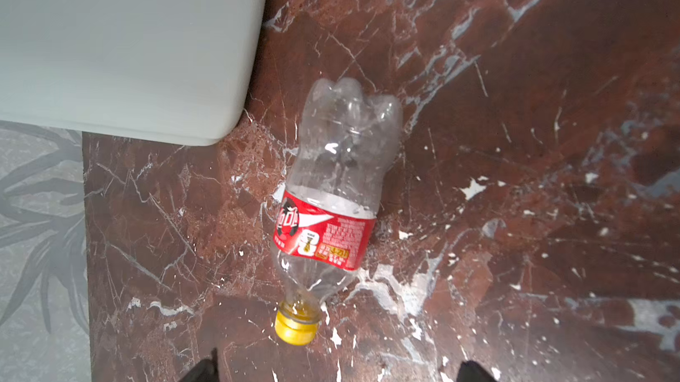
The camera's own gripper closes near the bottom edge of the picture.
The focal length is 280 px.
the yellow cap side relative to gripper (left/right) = left
